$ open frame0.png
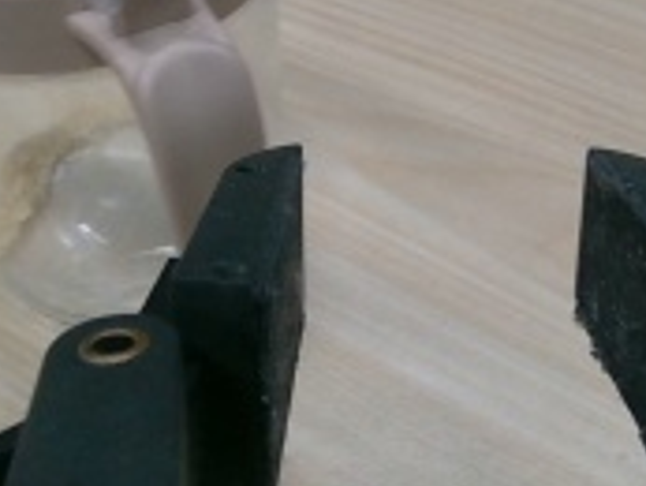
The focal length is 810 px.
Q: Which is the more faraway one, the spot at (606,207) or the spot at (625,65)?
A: spot at (625,65)
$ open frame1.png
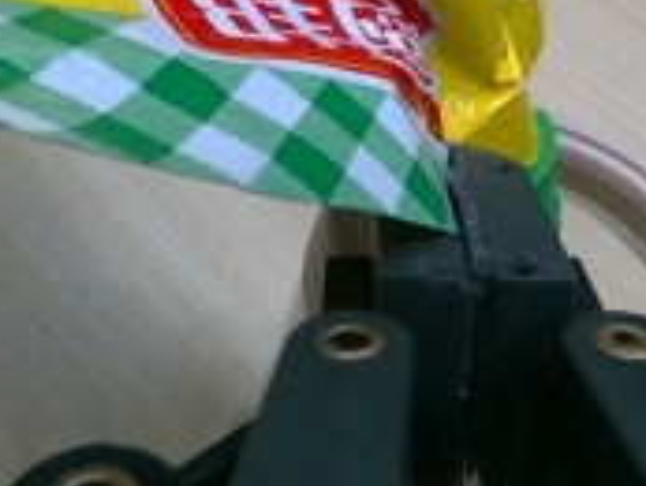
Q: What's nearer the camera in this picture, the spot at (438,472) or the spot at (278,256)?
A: spot at (438,472)
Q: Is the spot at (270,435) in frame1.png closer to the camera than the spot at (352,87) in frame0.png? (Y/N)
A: Y
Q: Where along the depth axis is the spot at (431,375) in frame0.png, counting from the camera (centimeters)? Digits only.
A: 18.9
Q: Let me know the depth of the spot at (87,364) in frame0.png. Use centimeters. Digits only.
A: 6.8
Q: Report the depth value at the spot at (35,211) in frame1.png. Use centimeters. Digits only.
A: 23.3
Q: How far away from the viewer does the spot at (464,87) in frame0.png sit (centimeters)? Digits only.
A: 25.5
